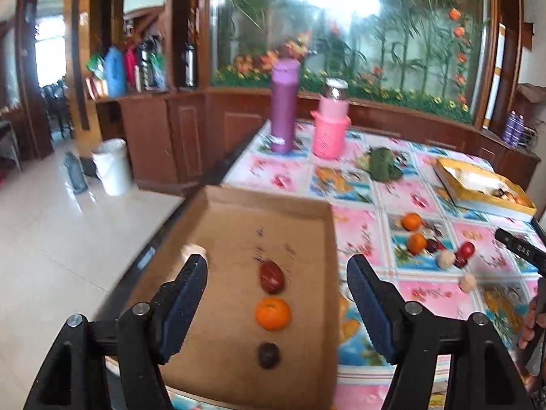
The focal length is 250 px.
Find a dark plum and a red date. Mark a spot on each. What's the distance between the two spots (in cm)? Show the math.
Dark plum: at (267, 354), depth ≈ 19.2 cm
Red date: at (271, 276), depth ≈ 26.8 cm
Difference across the image ≈ 5.3 cm
Depth difference = 26.8 − 19.2 = 7.6 cm
Total distance = √(difference across the image² + depth difference²) = √(5.3² + 7.6²) = 9.3 cm
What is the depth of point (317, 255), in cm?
33.0
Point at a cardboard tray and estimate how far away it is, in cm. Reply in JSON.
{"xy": [238, 385], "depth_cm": 17.9}
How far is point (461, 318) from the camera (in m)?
0.229
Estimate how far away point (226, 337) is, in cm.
22.1
